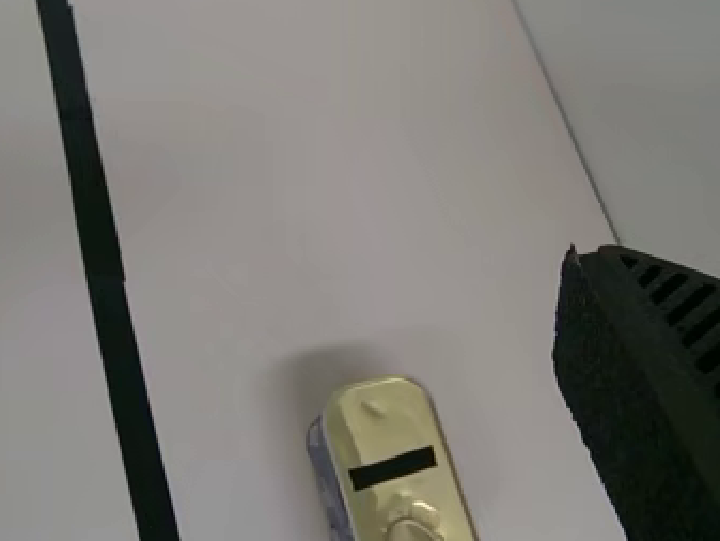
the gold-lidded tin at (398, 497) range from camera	0.391 metres
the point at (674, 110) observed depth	0.479 metres
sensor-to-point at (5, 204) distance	0.432 metres
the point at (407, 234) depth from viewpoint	0.496 metres
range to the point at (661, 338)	0.093 metres
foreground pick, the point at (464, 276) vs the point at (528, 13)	The point at (464, 276)
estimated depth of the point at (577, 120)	0.557 metres
